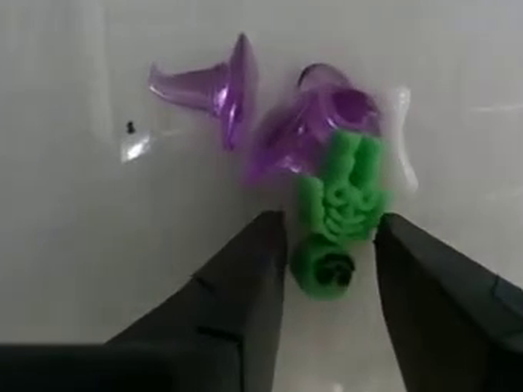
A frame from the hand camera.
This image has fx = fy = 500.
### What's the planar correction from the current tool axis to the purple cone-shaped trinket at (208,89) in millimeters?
Left 29mm; up 31mm.

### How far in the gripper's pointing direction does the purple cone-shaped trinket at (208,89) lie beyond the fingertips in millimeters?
Approx. 9mm.

